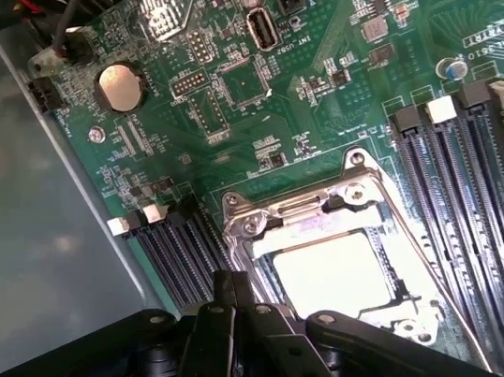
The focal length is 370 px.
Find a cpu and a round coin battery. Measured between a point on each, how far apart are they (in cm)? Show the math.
Cpu: at (333, 273), depth: about 16.1 cm
Round coin battery: at (121, 86), depth: about 15.6 cm
Offset across the image: about 12.3 cm
Depth offset = 16.1 - 15.6 = 0.5 cm
Distance = sqrt(offset across the image^2 + depth offset^2) = sqrt(12.3^2 + 0.5^2) = 12.3 cm
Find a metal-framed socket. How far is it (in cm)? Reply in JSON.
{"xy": [308, 211], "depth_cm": 15.5}
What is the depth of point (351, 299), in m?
0.163
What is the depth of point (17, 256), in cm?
13.6
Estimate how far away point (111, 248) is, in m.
0.185
